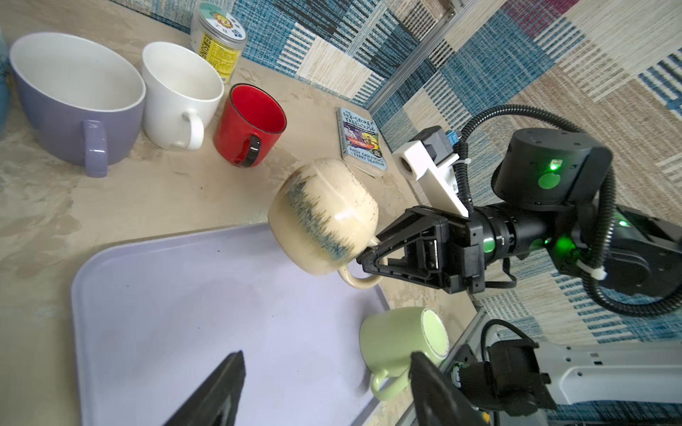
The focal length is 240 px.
Question: To carry the book over to the red mug seen at <254, 114>, should the arm head toward the left side of the frame?
Answer: yes

Question: Does dragging the lavender tray seen at <185, 299> rightward take it away from the middle of the image?
Answer: no

Question: A lid slides in horizontally and hides the book only after hiding the red mug seen at <254, 114>. From which side of the image does it enter: left or right?
Answer: left

Question: Sorting by position in the frame with the highest in the image listed first, which of the book or the cream mug seen at <323, 215> comes first?
Answer: the book

